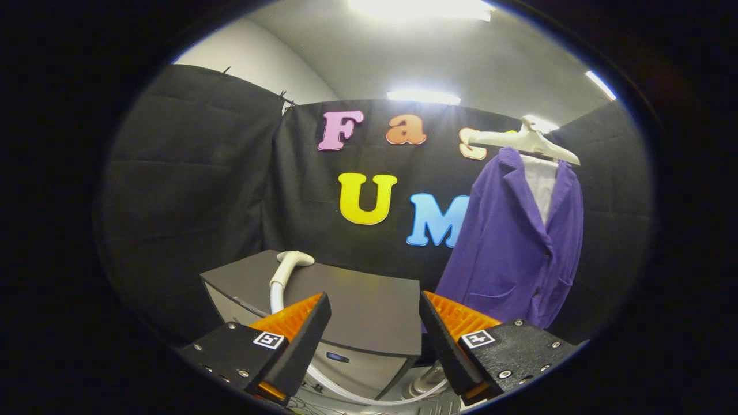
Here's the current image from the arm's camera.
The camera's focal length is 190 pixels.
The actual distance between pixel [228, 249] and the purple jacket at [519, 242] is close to 123.4 centimetres.
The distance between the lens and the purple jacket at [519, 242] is 33.7 centimetres.
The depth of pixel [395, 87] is 228.5 centimetres.
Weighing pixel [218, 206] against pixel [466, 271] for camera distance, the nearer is pixel [466, 271].
